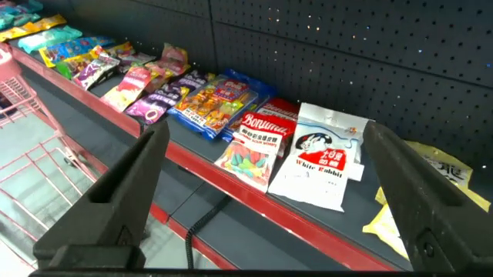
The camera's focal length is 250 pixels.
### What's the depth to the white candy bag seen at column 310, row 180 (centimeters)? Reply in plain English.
The range from the camera to the white candy bag seen at column 310, row 180 is 47.8 cm.

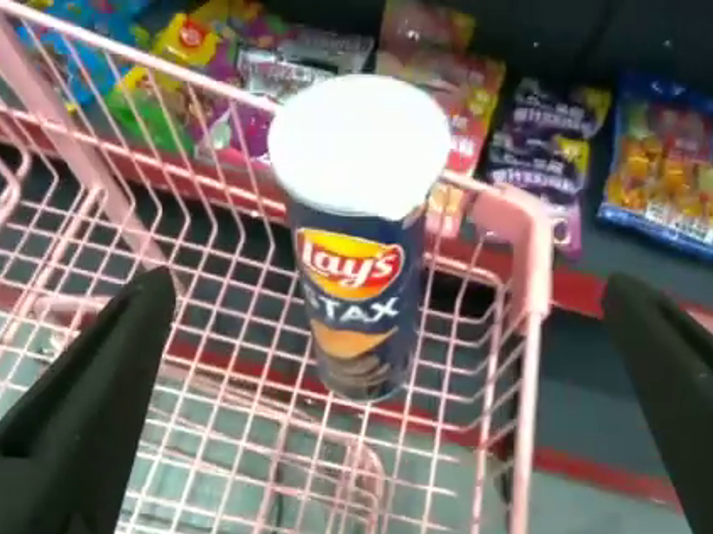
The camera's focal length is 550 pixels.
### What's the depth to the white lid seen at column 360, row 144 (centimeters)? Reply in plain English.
The range from the camera to the white lid seen at column 360, row 144 is 21.3 cm.

